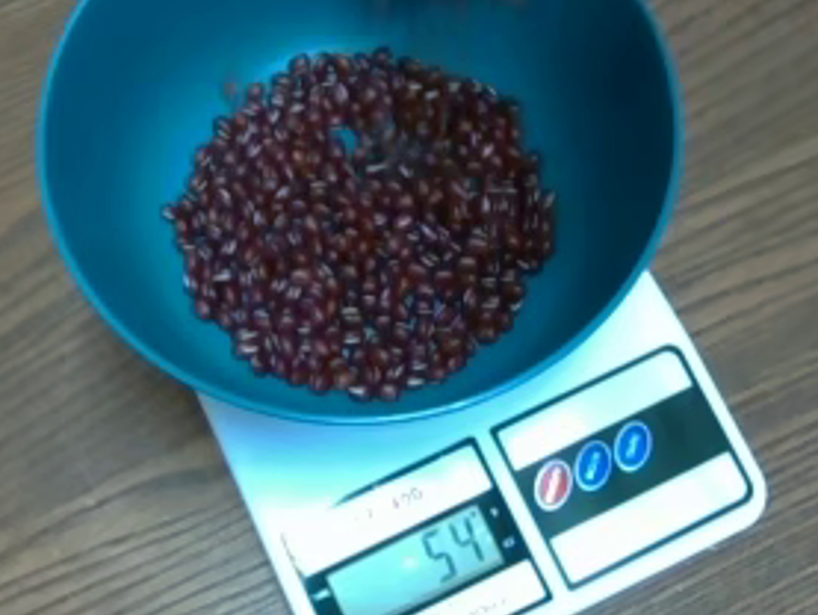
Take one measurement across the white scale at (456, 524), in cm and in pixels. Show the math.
Actual size ≈ 15.1 cm
Edge pixels: (274, 562), (707, 374)
Size in the image = √((707 - 274)² + (562 - 374)²) = 472 px
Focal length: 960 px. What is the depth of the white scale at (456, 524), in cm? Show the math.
Distance = focal length · actual size / size in the image = 960 · 15.1 / 472 = 30.7 cm
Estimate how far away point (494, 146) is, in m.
0.306
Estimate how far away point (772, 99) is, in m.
0.361
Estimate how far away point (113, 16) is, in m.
0.269
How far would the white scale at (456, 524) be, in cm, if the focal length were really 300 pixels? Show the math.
Distance = focal length · actual size / size in the image = 300 · 15.1 / 472 = 9.6 cm
